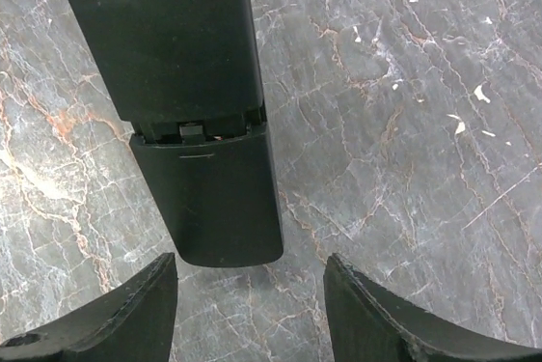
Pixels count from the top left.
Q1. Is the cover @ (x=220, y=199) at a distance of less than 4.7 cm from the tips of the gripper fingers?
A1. yep

